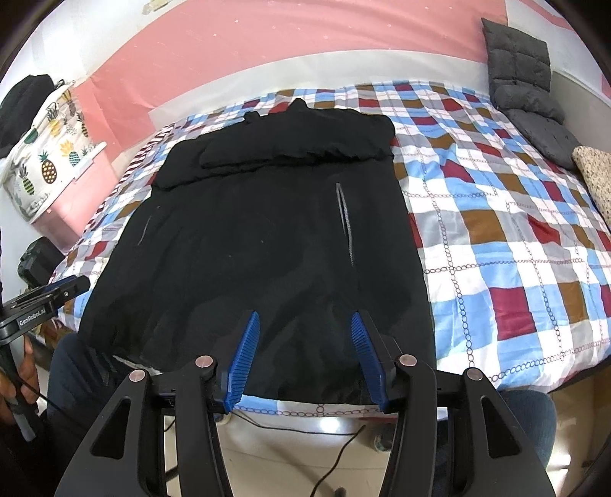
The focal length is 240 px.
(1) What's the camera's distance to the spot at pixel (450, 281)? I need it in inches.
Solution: 9.5
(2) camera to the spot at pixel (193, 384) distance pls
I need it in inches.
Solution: 2.4
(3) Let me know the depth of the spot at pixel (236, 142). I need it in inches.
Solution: 17.1
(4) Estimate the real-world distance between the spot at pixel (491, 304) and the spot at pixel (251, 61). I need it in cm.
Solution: 104.8
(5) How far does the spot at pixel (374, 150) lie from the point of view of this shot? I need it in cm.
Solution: 36.6
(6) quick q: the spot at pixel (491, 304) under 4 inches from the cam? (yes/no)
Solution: no
